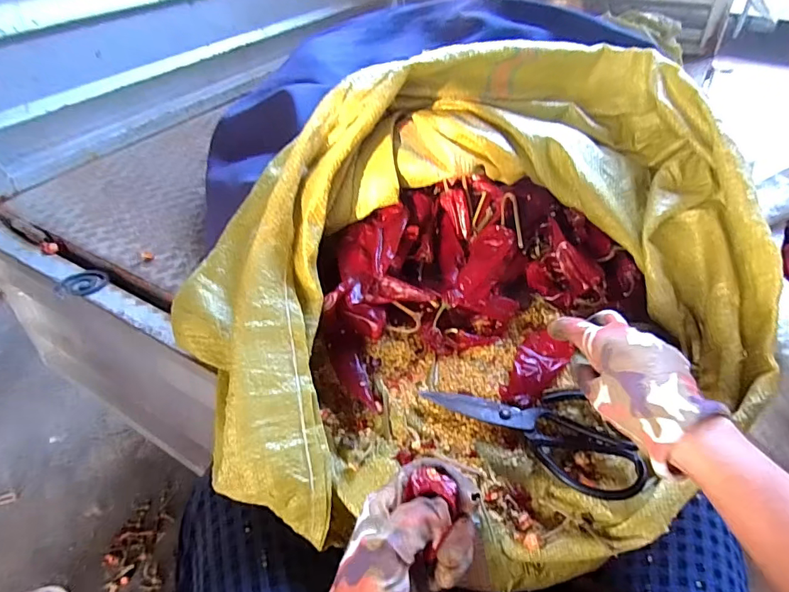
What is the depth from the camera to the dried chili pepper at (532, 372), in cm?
45.0
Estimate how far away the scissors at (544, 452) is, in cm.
41.6
